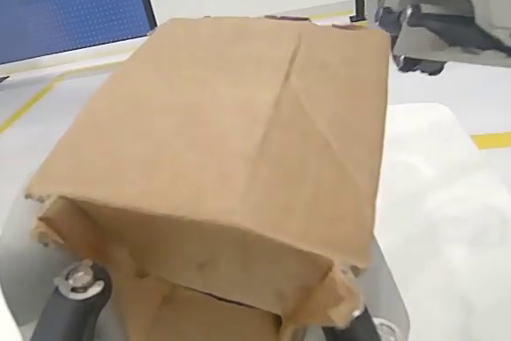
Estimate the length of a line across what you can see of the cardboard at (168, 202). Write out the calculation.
Physical size ≈ 6.9 cm
Opposite edges: (29, 187), (373, 225)
Apparent size = √((373 − 29)² + (225 − 187)²) = 346 px
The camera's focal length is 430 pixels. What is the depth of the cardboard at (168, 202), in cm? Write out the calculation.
Depth = focal length × physical size ÷ apparent size = 430 × 6.9 ÷ 346 = 8.6 cm
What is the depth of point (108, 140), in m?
0.094
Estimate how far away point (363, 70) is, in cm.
10.8
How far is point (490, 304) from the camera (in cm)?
34.0
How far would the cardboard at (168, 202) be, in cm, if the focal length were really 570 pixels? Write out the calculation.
Depth = focal length × physical size ÷ apparent size = 570 × 6.9 ÷ 346 = 11.4 cm
